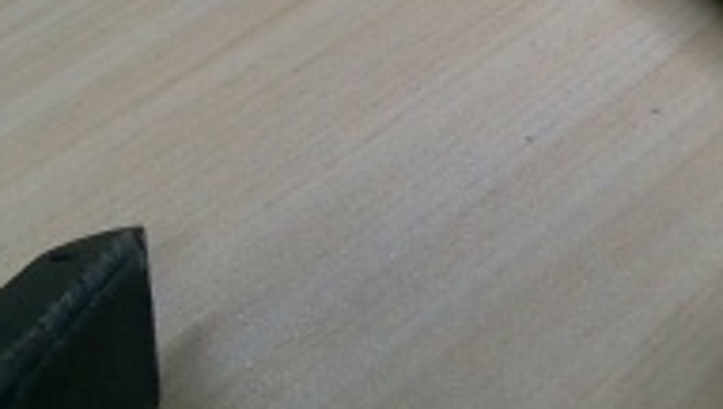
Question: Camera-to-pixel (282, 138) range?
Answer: About 124 millimeters from the camera.

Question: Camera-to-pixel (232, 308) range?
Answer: About 111 millimeters from the camera.

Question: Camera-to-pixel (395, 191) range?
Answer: About 119 millimeters from the camera.

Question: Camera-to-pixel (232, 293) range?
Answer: About 112 millimeters from the camera.

